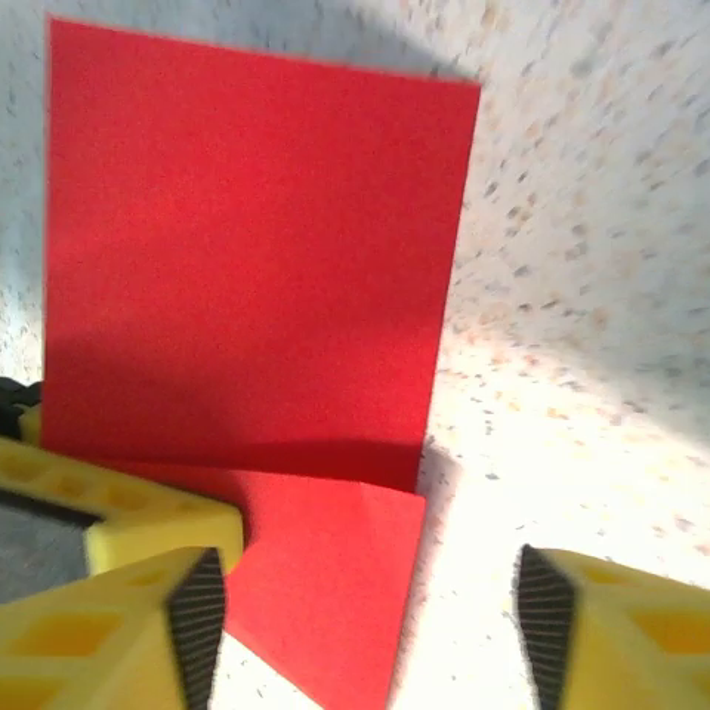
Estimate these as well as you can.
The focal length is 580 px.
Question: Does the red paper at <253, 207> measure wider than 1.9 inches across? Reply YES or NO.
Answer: YES

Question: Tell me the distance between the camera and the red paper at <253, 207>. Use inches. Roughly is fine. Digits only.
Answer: 5

